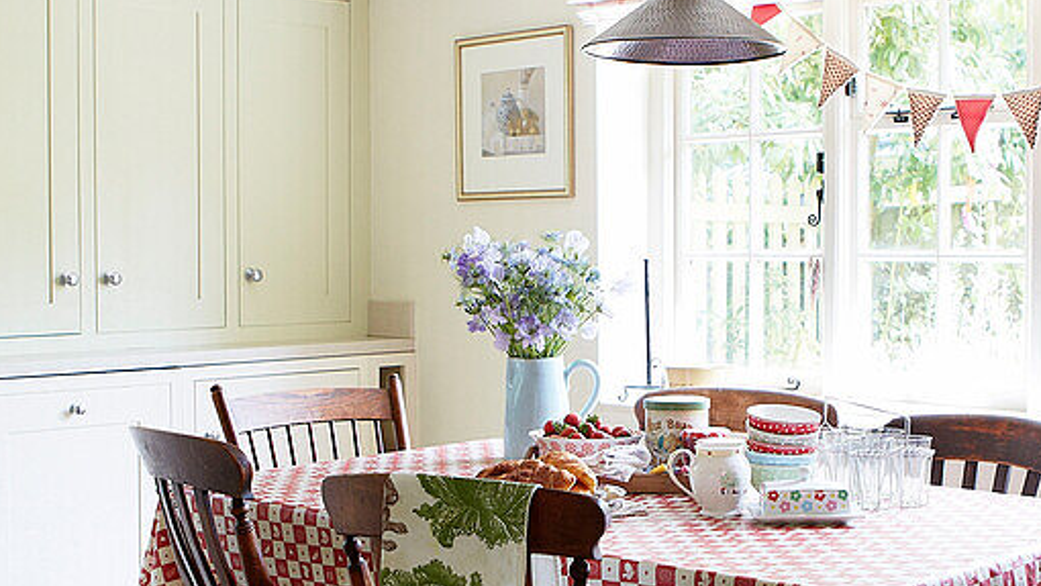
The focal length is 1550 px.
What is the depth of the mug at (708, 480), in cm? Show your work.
Edge pixels: (716, 431), (716, 518)
Actual size ≈ 14.2 cm
Size in pixels = 518 - 431 = 87 px
Distance = focal length · actual size / size in pixels = 1550 · 14.2 / 87 = 253.0 cm
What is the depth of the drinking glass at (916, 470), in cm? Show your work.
Edge pixels: (919, 435), (910, 508)
Actual size ≈ 12.2 cm
Size in pixels = √((919 - 910)² + (508 - 435)²) = 74 px
Distance = focal length · actual size / size in pixels = 1550 · 12.2 / 74 = 255.5 cm
